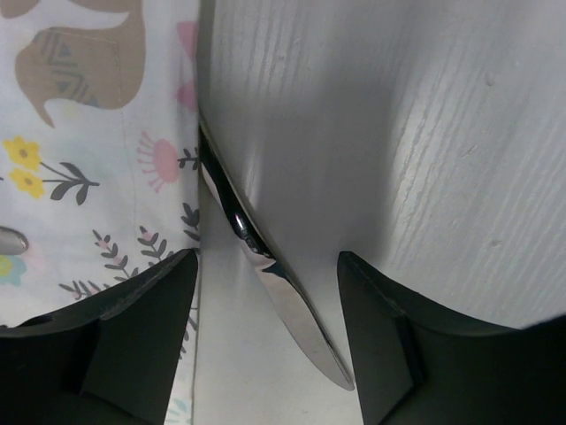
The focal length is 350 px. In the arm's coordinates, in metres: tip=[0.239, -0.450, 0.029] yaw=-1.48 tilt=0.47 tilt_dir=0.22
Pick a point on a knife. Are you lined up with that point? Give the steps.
Knife: pixel (270, 270)
Spot straight below the gripper: (266, 256)
Gap right in the picture ≈ 0.001 m
Gap up in the picture ≈ -0.007 m
Picture right, in the arm's axes = (cos(yaw), sin(yaw)) = (cos(-1.48), sin(-1.48)) = (0.091, -0.996)
Picture up, in the arm's axes = (-sin(yaw), cos(yaw)) = (0.996, 0.091)
Move = gap right · picture right + gap up · picture up = 0.001 · (0.091, -0.996) + (-0.007) · (0.996, 0.091) = (-0.007, -0.002) m
Goal = tip + move = (0.239, -0.450) + (-0.007, -0.002) = (0.232, -0.452) m
Length of the move = √((-0.007)² + (-0.002)²) = 0.007 m
Lined up (within 0.02 m)? 0.007 < 0.02, so yes
